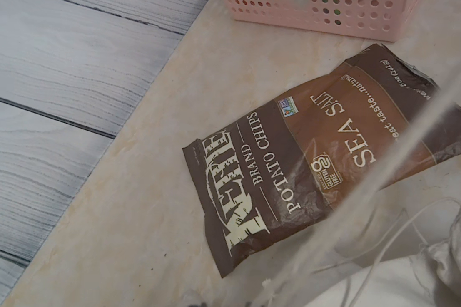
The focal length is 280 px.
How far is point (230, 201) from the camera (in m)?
0.28
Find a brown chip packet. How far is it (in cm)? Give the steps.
Location: (280, 165)
Opposite edges: (204, 211), (430, 79)
Apparent size = √((430 − 204)² + (211 − 79)²) = 262 px
Real size ≈ 25.0 cm
Distance = focal length × real size ÷ apparent size = 280 × 25.0 ÷ 262 = 26.7 cm
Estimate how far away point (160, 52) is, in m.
0.43
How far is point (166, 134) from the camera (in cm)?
37.5
